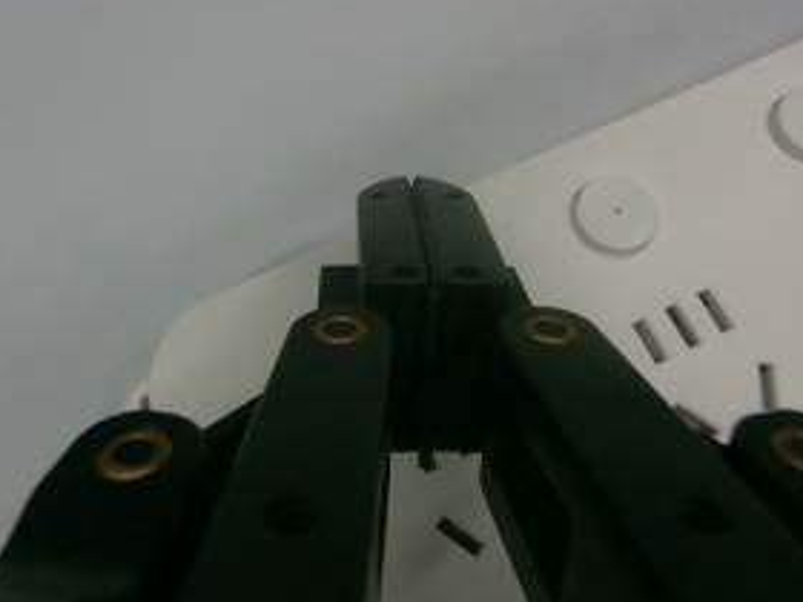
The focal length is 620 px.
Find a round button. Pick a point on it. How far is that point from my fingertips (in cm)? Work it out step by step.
Where the fingertips would meet: pixel (394, 237), depth ≈ 10.8 cm
Round button: pixel (618, 213), depth ≈ 11.1 cm
Ahead = object depth - fingertip depth = 11.1 - 10.8 = 0.3 cm
Right of the fingertips ≈ 4.0 cm
Down from the fingertips ≈ -0.4 cm
Total distance = √(ahead² + right² + down²) = √(0.3² + 4.0² + (-0.4)²) = 4.0 cm
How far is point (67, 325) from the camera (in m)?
0.143
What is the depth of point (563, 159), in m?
0.116
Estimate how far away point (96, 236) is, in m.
0.151
